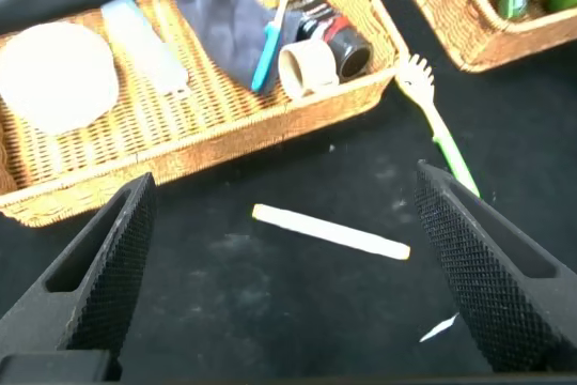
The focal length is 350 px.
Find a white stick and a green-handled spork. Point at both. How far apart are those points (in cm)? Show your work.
White stick: pixel (292, 220), depth ≈ 32.9 cm
Green-handled spork: pixel (414, 75), depth ≈ 39.3 cm
Offset across the image ≈ 21.7 cm
Depth offset = 39.3 - 32.9 = 6.4 cm
Total distance = √(offset across the image² + depth offset²) = √(21.7² + 6.4²) = 22.6 cm
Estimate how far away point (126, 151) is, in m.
0.343
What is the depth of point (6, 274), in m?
0.306
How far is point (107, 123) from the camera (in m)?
0.350
